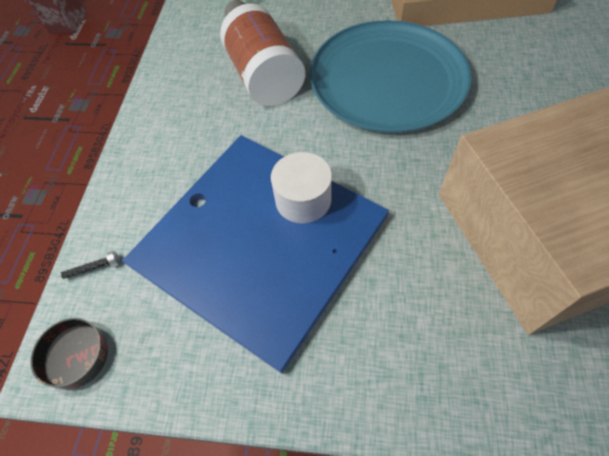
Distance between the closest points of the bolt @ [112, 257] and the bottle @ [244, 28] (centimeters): 22
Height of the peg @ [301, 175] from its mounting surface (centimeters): 4
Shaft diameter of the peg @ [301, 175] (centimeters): 5
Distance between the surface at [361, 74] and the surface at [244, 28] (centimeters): 15
